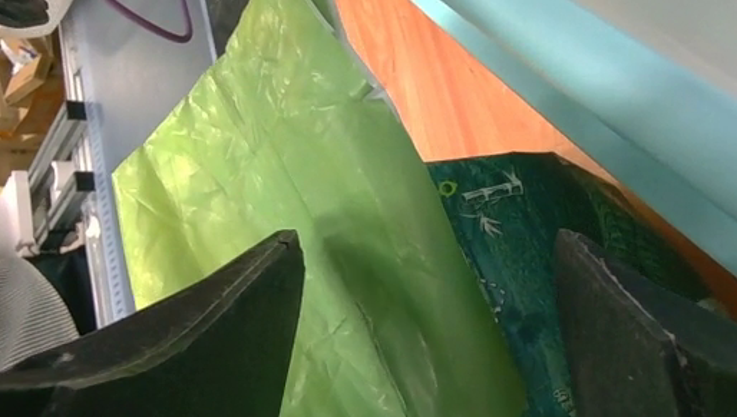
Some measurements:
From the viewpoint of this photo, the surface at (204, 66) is 0.608 meters away.
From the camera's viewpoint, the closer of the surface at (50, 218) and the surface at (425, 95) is the surface at (425, 95).
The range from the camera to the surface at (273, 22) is 0.151 meters.
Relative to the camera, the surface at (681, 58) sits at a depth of 0.254 meters.
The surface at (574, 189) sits 0.208 meters from the camera.
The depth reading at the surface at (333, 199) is 0.149 meters.
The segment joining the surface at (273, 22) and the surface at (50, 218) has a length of 0.975 meters.
